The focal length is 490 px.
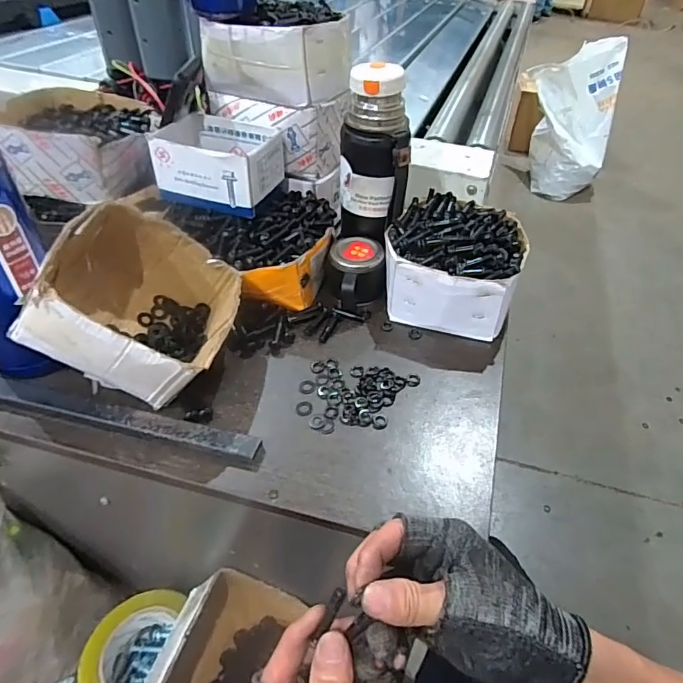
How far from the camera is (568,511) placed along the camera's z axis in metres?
1.051

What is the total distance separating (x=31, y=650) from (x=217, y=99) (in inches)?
24.76

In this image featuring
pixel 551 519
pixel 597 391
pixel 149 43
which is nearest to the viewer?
pixel 149 43

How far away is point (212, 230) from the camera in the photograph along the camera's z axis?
20.71 inches

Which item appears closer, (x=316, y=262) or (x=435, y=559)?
(x=435, y=559)

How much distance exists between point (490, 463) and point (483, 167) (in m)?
0.455

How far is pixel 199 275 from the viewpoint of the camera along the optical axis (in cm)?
50.7

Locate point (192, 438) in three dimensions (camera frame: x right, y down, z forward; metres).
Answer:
(-0.120, 0.079, 0.424)

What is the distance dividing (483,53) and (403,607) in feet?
4.255

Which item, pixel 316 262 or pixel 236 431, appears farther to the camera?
pixel 316 262

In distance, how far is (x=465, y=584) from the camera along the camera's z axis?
0.294m

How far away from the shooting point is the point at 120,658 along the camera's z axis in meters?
0.573

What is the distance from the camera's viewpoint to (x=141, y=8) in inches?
27.60

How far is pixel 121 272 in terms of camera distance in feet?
1.662

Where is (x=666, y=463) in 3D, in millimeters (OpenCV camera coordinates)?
(826, 309, 1175)

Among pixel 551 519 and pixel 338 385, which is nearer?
pixel 338 385

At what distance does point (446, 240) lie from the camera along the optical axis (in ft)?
1.647

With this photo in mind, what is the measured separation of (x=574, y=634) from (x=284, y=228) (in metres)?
0.432

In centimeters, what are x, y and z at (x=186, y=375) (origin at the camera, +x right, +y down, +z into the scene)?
(-12.4, 2.7, 41.7)

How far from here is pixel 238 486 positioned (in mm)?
406

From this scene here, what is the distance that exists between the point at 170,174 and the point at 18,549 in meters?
0.417

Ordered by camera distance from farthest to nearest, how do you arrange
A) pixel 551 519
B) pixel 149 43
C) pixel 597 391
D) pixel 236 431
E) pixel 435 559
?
pixel 597 391 → pixel 551 519 → pixel 149 43 → pixel 236 431 → pixel 435 559

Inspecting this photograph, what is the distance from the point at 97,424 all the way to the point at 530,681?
1.229ft
